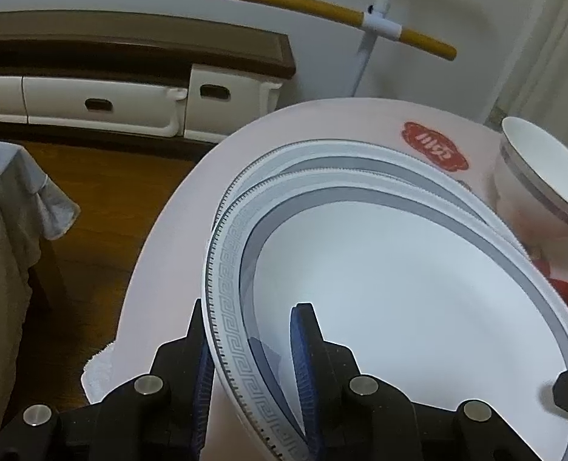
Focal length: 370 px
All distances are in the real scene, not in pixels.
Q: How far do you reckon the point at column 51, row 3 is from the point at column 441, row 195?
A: 61.1 inches.
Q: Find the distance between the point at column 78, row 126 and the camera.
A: 44.0 inches.
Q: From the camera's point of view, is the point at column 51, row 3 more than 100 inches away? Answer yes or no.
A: No.
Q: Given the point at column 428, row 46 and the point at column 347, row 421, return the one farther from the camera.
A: The point at column 428, row 46.
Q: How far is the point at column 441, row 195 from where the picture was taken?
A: 8.7 inches.
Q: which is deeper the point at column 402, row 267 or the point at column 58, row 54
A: The point at column 58, row 54.
